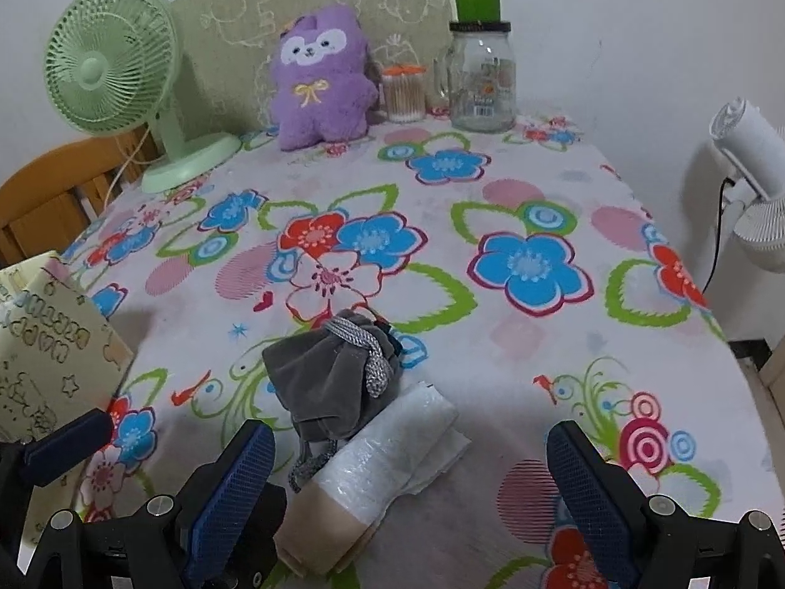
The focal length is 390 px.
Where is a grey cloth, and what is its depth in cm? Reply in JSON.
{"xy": [317, 377], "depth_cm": 15.4}
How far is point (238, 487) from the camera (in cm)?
8.5
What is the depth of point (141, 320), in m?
0.247
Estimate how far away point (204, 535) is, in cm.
6.4
